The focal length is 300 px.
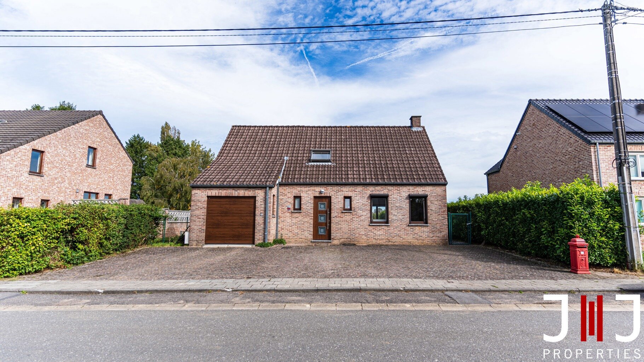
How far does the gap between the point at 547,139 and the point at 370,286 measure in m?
15.0

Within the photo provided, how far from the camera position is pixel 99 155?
2055cm

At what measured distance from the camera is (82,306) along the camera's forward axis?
5.83 m

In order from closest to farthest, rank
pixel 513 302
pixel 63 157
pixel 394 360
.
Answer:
pixel 394 360 < pixel 513 302 < pixel 63 157

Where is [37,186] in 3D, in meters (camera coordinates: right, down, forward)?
(-15.05, 0.29, 15.82)

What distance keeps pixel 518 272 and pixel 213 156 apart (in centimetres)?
3824

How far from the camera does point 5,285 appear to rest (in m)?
7.20

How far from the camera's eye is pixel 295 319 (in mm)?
4922

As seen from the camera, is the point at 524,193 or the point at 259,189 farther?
the point at 259,189

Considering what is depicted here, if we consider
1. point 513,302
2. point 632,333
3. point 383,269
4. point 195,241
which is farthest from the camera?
point 195,241

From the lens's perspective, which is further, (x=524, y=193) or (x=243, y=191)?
(x=243, y=191)

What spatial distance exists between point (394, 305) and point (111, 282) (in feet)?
22.5

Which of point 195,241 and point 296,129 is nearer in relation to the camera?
point 195,241

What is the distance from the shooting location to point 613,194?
8773 mm

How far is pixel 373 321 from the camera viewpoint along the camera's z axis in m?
4.88

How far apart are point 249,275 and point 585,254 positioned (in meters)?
9.13

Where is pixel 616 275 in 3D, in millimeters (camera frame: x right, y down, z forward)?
(7808, 2518, 7934)

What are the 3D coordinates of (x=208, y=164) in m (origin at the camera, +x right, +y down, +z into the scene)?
(-14.13, -2.04, 37.19)

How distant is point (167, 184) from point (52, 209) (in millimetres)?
22724

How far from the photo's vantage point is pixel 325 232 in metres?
14.9

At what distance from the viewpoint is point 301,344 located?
13.0 feet

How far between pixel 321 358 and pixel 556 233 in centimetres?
932

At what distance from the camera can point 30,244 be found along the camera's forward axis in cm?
824
